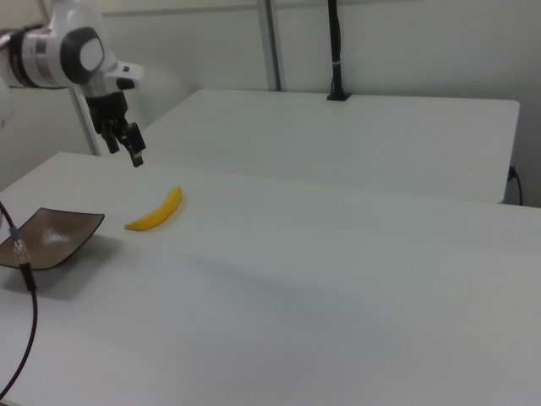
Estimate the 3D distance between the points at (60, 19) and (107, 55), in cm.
11.3
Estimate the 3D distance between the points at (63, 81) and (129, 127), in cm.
17.5
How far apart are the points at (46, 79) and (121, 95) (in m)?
0.17
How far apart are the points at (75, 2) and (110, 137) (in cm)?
31.8
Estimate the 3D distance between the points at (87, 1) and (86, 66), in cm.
12.3
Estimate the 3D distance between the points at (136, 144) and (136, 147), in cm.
2.1
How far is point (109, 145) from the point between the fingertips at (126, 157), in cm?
4.9
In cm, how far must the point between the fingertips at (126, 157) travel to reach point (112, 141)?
5.1
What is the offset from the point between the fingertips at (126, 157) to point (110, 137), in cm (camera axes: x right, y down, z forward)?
-3.6, -4.5, 0.3
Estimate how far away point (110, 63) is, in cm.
97.2
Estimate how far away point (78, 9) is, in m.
0.89
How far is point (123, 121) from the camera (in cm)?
104.4
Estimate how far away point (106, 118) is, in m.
1.02
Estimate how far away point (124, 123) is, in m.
1.04
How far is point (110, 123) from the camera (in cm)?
105.7
